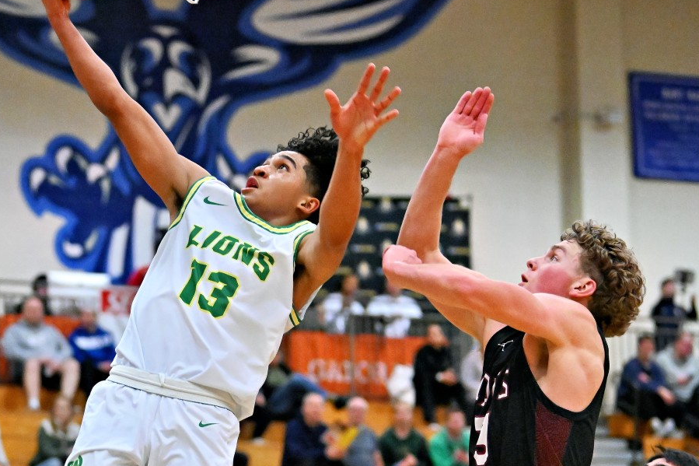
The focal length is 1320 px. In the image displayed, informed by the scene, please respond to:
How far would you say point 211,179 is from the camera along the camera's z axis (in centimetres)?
462

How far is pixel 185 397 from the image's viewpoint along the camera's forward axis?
4.21 metres

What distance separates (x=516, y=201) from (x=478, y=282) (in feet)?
51.9

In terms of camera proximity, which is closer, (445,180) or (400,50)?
(445,180)

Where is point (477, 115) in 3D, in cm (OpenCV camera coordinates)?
(44, -40, 452)

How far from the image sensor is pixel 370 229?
18095 millimetres

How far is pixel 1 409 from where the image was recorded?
47.2 feet

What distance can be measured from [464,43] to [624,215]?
3.48 m

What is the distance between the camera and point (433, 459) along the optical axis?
13.6 metres

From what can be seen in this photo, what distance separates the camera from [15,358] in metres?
14.4

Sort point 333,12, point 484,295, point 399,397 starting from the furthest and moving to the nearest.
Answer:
point 333,12 → point 399,397 → point 484,295

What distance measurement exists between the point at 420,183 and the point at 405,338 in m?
12.1

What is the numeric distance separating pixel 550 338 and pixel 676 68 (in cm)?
1713

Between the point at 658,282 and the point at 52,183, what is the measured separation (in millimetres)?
9123

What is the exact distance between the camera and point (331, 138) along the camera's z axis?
4.83 m

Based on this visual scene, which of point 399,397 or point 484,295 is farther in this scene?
point 399,397

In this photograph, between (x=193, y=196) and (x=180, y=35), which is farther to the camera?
(x=180, y=35)

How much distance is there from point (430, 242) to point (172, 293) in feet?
2.95

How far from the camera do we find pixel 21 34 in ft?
56.9

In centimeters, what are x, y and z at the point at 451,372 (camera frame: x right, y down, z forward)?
(119, 162, 1536)

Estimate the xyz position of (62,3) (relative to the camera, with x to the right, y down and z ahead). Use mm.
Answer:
(-1008, -806, 4640)

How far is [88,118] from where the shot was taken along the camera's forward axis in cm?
1776

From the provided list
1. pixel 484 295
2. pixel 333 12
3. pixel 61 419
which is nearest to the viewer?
pixel 484 295
